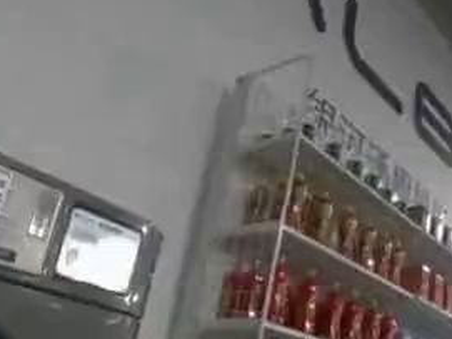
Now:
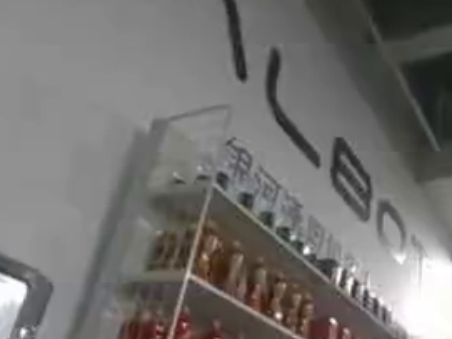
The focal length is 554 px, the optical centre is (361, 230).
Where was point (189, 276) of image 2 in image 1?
[283, 227]
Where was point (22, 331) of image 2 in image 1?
[139, 278]
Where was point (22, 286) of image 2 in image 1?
[136, 236]
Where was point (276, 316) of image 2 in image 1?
[368, 264]
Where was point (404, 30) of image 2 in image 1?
out of view
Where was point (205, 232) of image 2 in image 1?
[296, 184]
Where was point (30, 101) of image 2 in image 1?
[126, 68]
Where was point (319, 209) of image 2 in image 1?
[404, 156]
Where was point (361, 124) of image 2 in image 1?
[442, 66]
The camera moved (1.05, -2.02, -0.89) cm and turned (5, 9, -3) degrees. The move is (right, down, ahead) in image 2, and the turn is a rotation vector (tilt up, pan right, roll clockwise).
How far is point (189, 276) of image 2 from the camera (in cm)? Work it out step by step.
Match in image 1: (283, 227)
Lens distortion: small
With the camera's turn undone = (283, 227) rotated by (-5, -9, 3) degrees = (190, 270)
Disparity in y = 270 - 276 = -6 px, too small to triangulate
Estimated depth ≈ 169.7 cm
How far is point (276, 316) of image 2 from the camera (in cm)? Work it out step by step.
Match in image 1: (368, 264)
Lens distortion: small
With the camera's turn undone = (368, 264) rotated by (-5, -9, 3) degrees = (277, 312)
Disparity in y = 312 - 316 = -4 px, too small to triangulate
Estimated depth ≈ 220.4 cm
